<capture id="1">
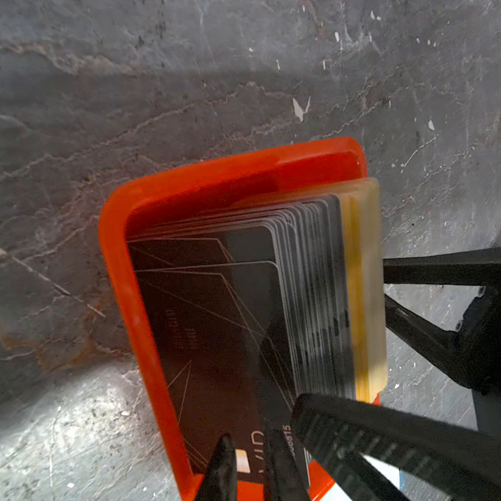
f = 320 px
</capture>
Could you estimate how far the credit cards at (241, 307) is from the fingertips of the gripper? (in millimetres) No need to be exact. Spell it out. forty-one millimetres
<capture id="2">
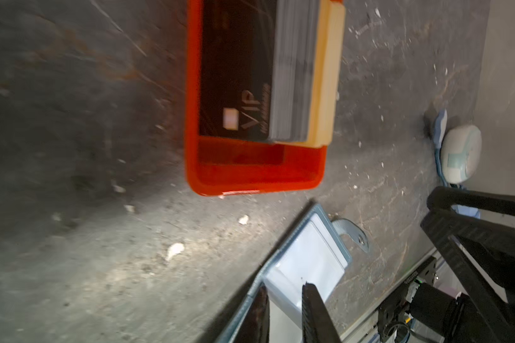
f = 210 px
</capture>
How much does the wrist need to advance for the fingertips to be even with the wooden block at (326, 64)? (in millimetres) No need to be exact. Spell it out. ninety-four millimetres
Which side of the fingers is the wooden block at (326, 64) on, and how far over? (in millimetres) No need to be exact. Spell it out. twenty-eight millimetres to the right
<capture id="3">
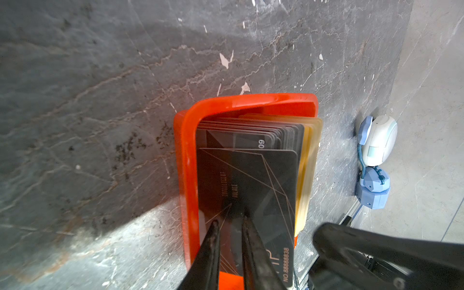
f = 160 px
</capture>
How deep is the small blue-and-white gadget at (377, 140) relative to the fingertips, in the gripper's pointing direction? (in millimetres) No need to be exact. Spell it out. two hundred twenty-three millimetres
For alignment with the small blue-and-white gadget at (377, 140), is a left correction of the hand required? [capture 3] no
